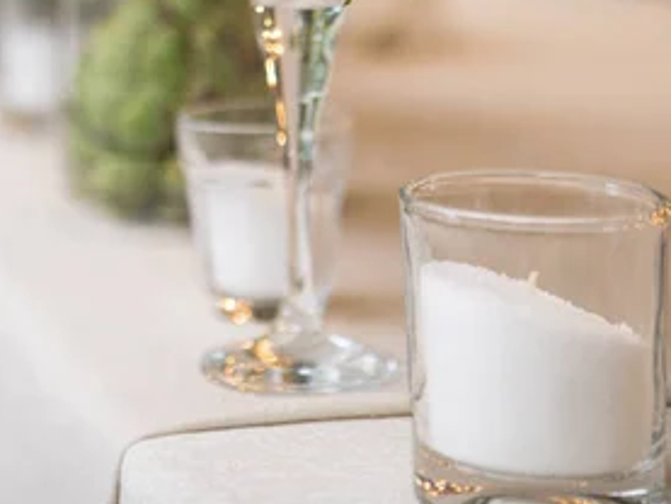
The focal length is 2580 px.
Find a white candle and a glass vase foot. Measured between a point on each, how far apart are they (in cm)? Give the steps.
White candle: pixel (529, 379), depth ~ 77.8 cm
Glass vase foot: pixel (299, 364), depth ~ 93.7 cm
Difference in the image plane ~ 6.7 cm
Depth difference = 93.7 - 77.8 = 15.9 cm
Distance = sqrt(difference in the image plane**2 + depth difference**2) = sqrt(6.7**2 + 15.9**2) = 17.3 cm
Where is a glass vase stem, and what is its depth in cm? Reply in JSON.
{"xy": [299, 69], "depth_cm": 93.9}
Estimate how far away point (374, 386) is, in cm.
92.0
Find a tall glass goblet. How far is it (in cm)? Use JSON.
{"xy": [296, 98], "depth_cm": 93.9}
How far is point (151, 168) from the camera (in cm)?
113.7
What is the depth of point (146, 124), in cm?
112.4
